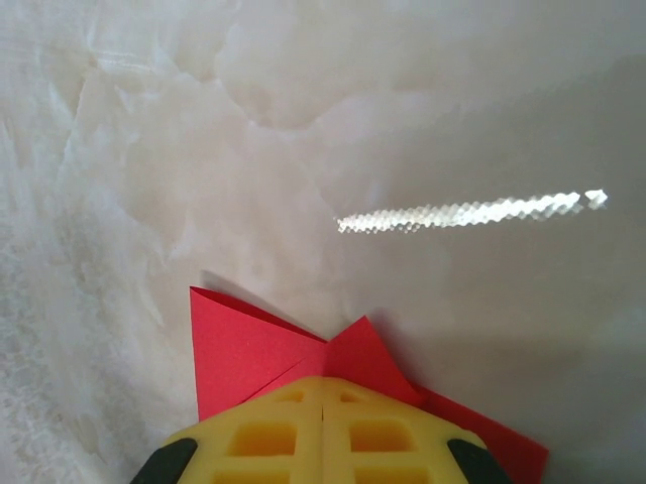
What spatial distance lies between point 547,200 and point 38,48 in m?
0.198

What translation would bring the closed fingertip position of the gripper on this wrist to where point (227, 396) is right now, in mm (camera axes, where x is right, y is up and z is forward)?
(-29, -9, 23)

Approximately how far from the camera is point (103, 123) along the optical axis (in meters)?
0.139

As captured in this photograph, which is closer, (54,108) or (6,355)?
(54,108)

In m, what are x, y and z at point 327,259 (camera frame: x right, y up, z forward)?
(0.001, -0.003, 0.085)

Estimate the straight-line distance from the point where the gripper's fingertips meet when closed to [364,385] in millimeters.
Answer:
15

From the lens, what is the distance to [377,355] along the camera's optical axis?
0.079 m

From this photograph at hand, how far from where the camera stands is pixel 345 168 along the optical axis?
0.078 metres

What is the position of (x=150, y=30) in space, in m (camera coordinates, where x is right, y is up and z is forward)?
(-0.048, 0.061, 0.110)

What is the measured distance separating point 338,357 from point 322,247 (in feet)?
0.078

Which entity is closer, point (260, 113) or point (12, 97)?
point (260, 113)

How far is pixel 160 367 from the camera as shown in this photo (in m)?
0.147

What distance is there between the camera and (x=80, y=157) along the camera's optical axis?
157mm

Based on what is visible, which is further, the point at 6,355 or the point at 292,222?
the point at 6,355

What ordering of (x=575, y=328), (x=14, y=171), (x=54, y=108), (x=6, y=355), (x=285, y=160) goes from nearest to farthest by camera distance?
(x=575, y=328)
(x=285, y=160)
(x=54, y=108)
(x=14, y=171)
(x=6, y=355)

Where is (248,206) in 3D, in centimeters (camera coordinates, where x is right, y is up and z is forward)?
(-1.8, 1.0, 9.8)

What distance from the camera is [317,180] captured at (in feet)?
0.272

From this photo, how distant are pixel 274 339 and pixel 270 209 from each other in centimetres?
3.2

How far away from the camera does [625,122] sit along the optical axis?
49 millimetres

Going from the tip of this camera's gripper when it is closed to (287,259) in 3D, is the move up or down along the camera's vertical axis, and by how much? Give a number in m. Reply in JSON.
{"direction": "up", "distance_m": 0.032}

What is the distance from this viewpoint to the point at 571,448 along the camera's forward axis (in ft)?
0.200

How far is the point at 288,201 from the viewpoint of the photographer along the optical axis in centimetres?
8.9

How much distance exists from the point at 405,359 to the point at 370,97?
0.164ft

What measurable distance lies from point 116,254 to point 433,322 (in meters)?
0.129

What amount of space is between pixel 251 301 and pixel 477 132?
6.9 cm

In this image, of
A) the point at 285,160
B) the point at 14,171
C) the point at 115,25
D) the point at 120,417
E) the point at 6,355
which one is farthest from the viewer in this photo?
the point at 6,355

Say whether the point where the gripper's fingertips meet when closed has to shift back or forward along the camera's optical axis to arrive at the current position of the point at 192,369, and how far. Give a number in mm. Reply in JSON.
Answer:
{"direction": "forward", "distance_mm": 39}
